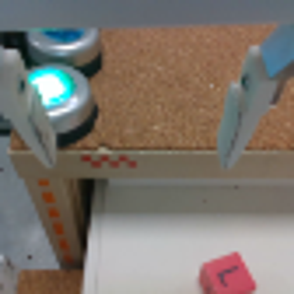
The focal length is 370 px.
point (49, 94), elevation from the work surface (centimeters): 4
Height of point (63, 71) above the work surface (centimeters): 4
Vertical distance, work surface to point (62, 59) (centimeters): 3
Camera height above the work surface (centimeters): 24
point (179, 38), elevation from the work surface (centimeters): 0
